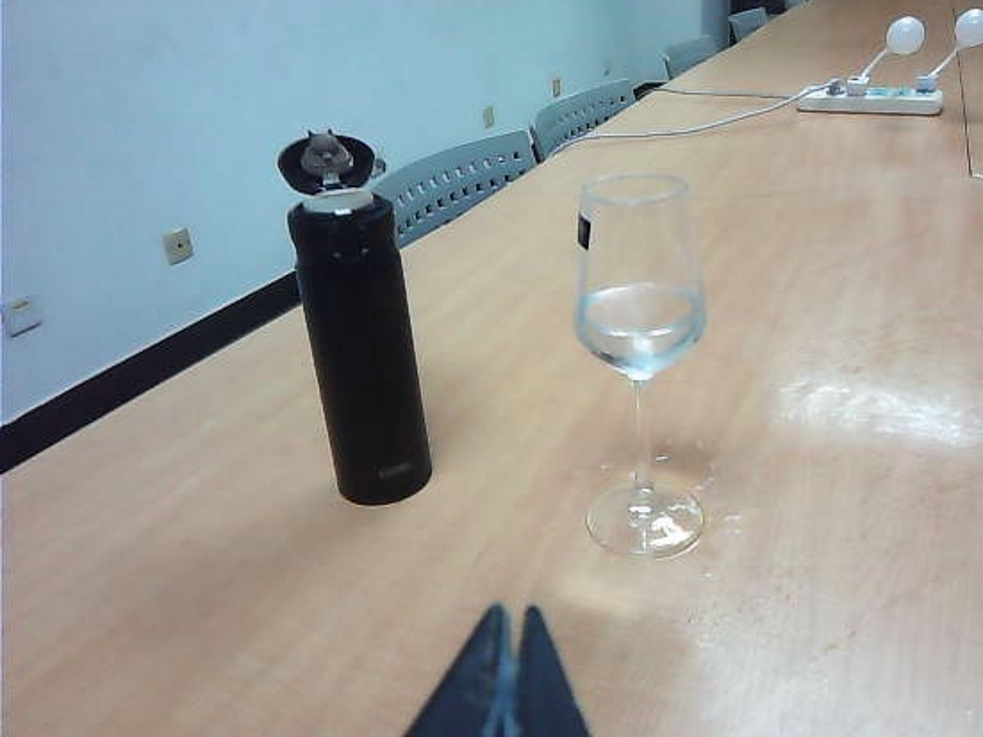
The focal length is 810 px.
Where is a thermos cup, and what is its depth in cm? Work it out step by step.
Position in the image: (361, 354)
Edges: (326, 131), (388, 503)
Size in pixels = sqrt((388 - 326)^2 + (503 - 131)^2) = 377 px
Actual size: about 25.7 cm
Depth = focal length * actual size / size in pixels = 810 * 25.7 / 377 = 55.2 cm
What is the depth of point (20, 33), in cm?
200.3
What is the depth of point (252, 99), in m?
2.701
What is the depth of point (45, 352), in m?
2.166
